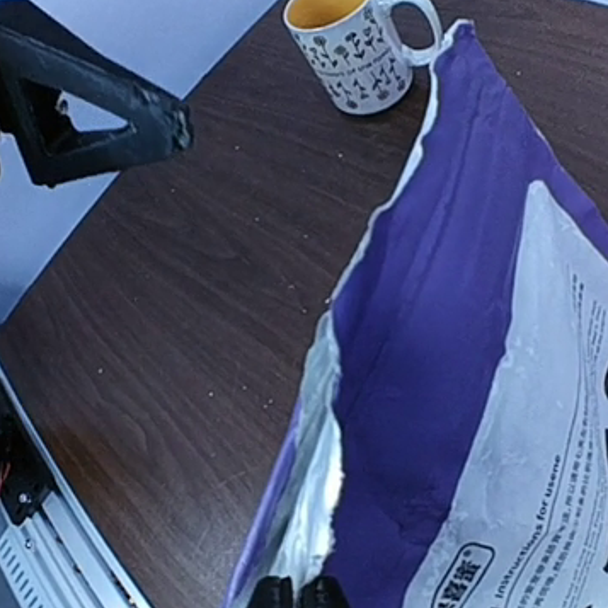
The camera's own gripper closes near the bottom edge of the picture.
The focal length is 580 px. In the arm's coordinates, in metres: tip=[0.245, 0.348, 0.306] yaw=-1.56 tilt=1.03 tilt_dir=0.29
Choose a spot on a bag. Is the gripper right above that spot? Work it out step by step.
Bag: at (476, 464)
Spot straight below the gripper: (497, 594)
Error right in the image: about 0.029 m (measured parallel to the ground, though from here the point appears left of the landing spot)
Error up in the image: about 0.028 m
Image right, in the arm's axes = (cos(yaw), sin(yaw)) = (cos(-1.56), sin(-1.56)) = (0.011, -1.000)
Image up, in the arm's axes = (-sin(yaw), cos(yaw)) = (1.000, 0.011)
Move = error right * image right + error up * image up = 0.029 * (0.011, -1.000) + 0.028 * (1.000, 0.011) = (0.028, -0.029) m
New position = tip + move = (0.245, 0.348) + (0.028, -0.029) = (0.273, 0.319) m
Distance to move = sqrt(0.028^2 + (-0.029)^2) = 0.040 m
Lined up (within 0.02 m)? 0.040 >= 0.02, so no
